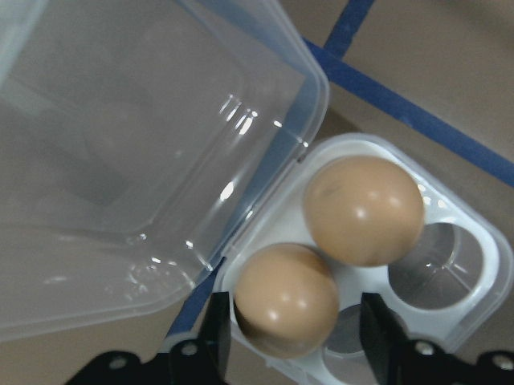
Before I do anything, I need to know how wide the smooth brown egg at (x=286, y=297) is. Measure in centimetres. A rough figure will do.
4
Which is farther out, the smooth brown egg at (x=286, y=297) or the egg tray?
egg tray
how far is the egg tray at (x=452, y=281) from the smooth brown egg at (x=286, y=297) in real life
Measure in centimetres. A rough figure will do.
9
